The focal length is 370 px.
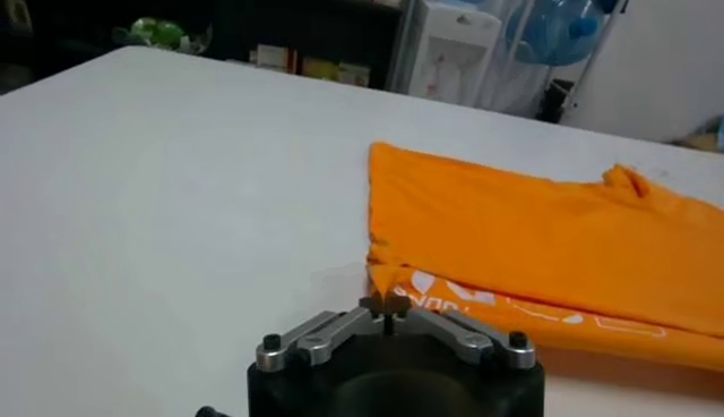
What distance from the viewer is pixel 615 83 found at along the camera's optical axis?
1886 mm

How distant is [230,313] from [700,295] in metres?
0.41

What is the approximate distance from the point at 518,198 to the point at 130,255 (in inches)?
15.03

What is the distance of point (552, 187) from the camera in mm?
459

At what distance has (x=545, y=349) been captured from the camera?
0.874 ft

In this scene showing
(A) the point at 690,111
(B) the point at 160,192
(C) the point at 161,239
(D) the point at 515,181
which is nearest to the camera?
(C) the point at 161,239

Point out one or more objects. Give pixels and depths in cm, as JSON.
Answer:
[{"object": "cloth", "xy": [390, 283], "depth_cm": 27.6}]

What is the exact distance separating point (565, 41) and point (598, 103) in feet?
2.50

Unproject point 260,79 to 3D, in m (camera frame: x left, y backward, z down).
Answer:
(0.174, -0.614, -0.218)

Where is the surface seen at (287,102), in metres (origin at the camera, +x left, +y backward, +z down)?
(0.116, -0.556, -0.163)

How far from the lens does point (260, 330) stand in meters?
0.24

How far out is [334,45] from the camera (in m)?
1.74

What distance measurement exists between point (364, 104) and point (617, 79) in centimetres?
187.1

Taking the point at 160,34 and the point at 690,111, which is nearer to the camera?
the point at 160,34

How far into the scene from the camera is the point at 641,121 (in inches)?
78.79

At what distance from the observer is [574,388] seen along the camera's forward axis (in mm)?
243

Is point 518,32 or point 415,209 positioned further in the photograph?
point 518,32

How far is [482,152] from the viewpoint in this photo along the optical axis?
0.54 metres
